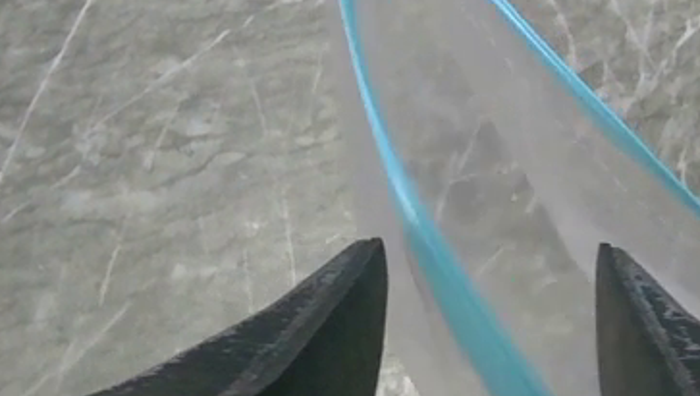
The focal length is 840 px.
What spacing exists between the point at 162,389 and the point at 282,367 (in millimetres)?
13

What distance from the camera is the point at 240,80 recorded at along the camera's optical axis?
473 mm

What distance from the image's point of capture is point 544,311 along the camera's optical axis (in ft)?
1.322

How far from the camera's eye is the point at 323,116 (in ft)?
1.501

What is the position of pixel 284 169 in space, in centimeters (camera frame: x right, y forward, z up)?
(-3.2, 45.2, 1.6)

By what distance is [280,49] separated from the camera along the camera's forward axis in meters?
0.475

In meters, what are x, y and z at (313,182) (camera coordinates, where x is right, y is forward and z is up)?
(-0.017, 0.447, 0.008)

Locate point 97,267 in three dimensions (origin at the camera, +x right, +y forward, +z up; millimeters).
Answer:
(-123, 453, -34)

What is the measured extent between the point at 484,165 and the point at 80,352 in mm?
218

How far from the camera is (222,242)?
446mm

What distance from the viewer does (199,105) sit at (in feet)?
1.549

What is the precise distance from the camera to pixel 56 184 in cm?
47.2

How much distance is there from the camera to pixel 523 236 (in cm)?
41.6

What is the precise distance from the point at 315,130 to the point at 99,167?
114 millimetres

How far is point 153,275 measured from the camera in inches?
17.60
